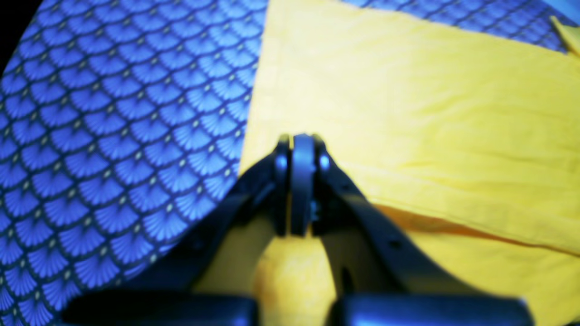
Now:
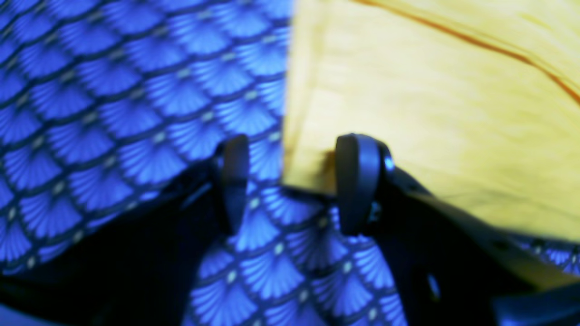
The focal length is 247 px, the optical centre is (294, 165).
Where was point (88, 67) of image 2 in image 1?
[78, 268]
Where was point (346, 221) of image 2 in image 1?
on the gripper
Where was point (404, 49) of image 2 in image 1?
hidden
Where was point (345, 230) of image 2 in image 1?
on the gripper
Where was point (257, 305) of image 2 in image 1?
out of view
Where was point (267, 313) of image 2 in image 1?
out of view
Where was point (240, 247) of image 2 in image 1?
out of view
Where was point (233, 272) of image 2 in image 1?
out of view
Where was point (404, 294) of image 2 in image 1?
on the gripper
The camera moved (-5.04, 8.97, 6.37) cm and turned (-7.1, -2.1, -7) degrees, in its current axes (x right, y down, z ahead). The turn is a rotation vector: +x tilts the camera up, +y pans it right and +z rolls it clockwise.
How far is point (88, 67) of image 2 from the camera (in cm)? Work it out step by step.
In image 1: (78, 268)
Lens distortion: small
Corrected for the turn = (78, 268) rotated by (7.1, 2.1, 7) degrees = (92, 207)
Shift in y = 207 - 67 = 140 px
Pixels from centre = 207 - 165 = 42 px
Depth = (focal length · move down - pixels from centre · move ahead) / shift = (247 · 8.97 - 42 · 6.37) / 140 = (2215.59 - 267.54) / 140 = 1948.05 / 140 = 13.9 cm
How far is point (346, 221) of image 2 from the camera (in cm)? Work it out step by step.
In image 1: it moves with the camera, so can't triangulate
Depth by eye ≈ 9.4 cm
